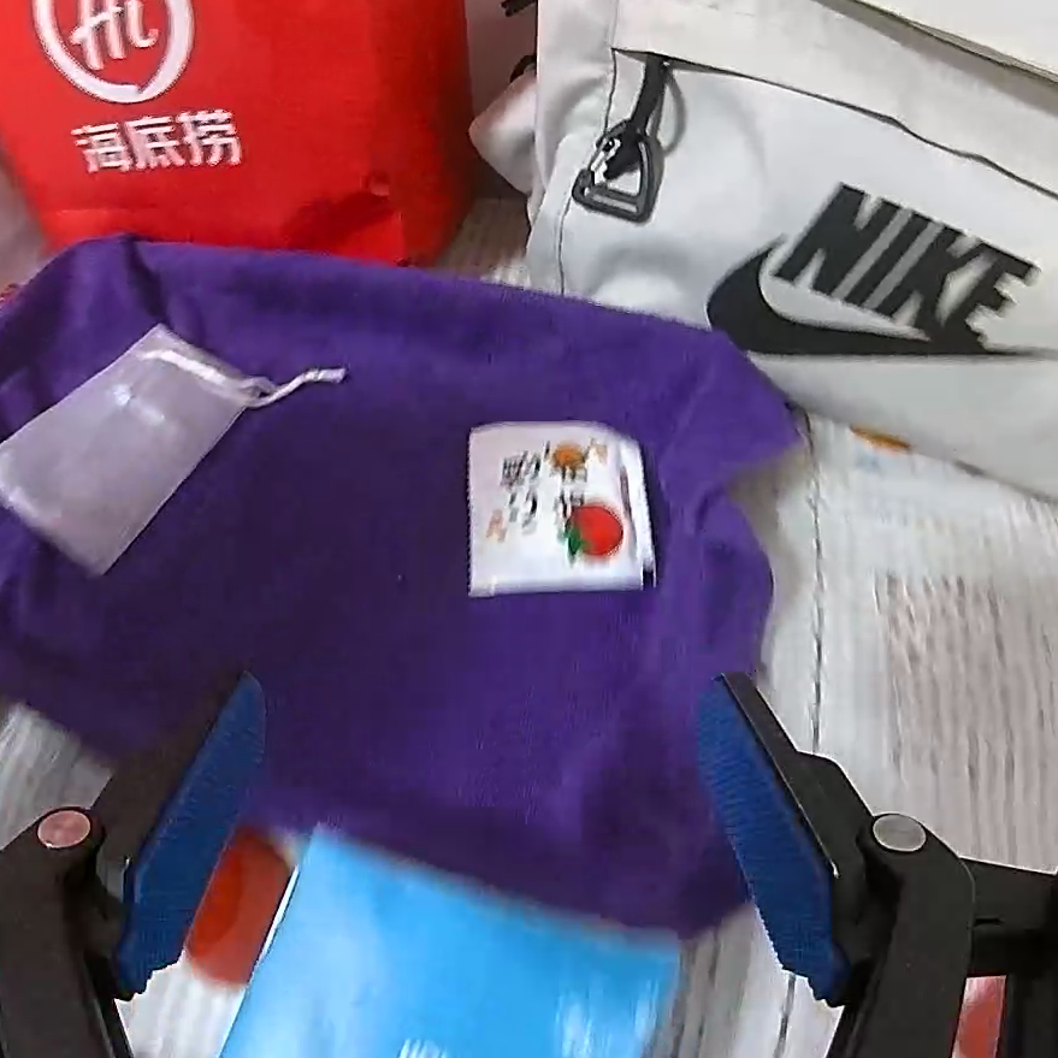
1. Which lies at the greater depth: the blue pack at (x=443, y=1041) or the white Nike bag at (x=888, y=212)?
The white Nike bag.
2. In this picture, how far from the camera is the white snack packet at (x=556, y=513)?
25.5 centimeters.
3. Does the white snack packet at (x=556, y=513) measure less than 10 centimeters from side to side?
Yes.
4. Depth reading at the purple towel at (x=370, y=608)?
24.3 centimeters.
